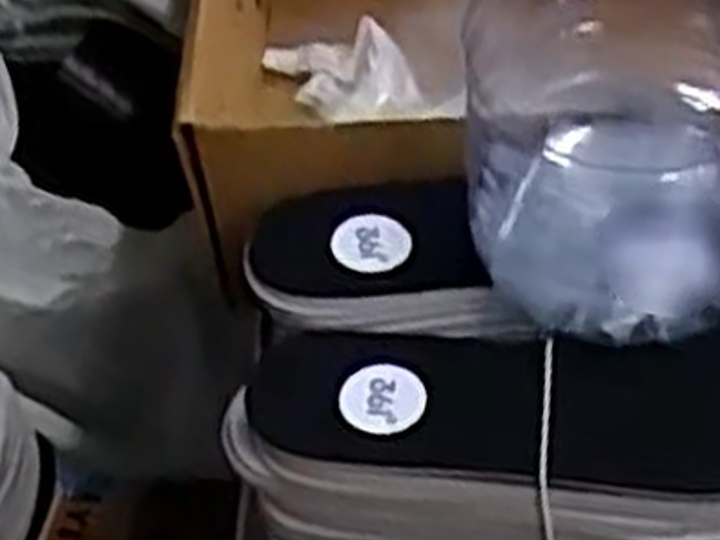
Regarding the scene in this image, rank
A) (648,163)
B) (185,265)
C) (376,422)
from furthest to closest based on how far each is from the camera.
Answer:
1. (185,265)
2. (648,163)
3. (376,422)

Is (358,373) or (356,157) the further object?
(356,157)

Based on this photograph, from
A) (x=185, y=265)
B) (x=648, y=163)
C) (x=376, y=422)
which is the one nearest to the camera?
(x=376, y=422)

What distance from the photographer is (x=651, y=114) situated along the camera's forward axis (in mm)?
500

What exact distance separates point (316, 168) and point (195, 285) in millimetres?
498

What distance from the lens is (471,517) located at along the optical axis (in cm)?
44.7

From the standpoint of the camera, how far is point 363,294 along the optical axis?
1.586 feet

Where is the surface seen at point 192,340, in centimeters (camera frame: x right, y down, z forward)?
(-11.3, 4.8, 99.7)

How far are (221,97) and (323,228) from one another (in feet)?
0.52

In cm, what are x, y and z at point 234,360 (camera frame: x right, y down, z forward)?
(-8.3, 6.0, 97.8)

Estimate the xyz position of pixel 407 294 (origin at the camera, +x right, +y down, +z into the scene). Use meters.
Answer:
(0.016, 0.008, 0.478)

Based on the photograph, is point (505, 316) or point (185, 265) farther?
point (185, 265)

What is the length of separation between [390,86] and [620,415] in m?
0.24

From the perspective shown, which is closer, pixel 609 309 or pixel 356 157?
pixel 609 309

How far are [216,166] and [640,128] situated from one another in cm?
15.1

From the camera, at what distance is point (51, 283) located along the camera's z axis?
41.19 inches

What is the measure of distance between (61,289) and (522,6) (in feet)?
2.08

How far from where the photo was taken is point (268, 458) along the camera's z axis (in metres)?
0.45

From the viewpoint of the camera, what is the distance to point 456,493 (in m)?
0.44

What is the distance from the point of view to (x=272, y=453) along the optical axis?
0.45m

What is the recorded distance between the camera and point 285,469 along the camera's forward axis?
451 mm

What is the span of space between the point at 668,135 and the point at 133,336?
587 millimetres

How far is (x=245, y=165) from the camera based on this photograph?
1.715 feet
